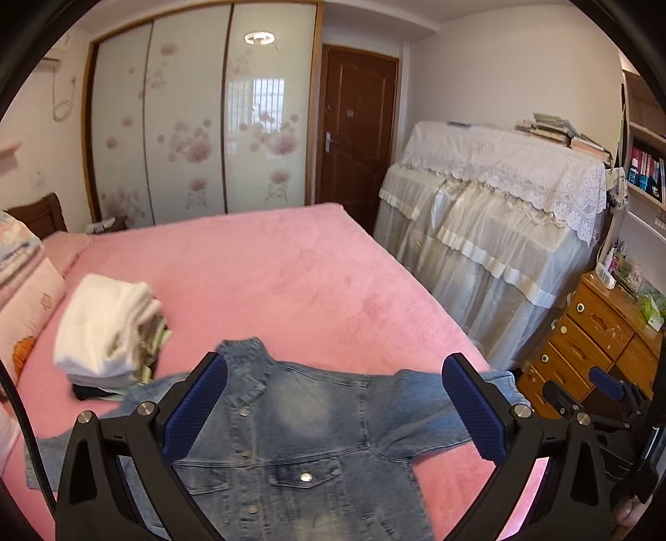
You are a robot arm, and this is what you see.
**Which sits further from the lens, point (257,487) or point (339,76)?**
Point (339,76).

**How far apart, point to point, are point (339,76) and point (271,137) (metres)?**
Around 1.23 metres.

**depth of point (379,212)
[metres]**
Around 2.08 metres.

**does point (393,173) sit further than 4.5 metres away from the lens**
No.

**Depth to point (271,137), please. [metres]**
Around 1.82 metres.

**What's the length of the vector from point (393,173) to point (230,263) (metres)?**
Around 1.44 metres.

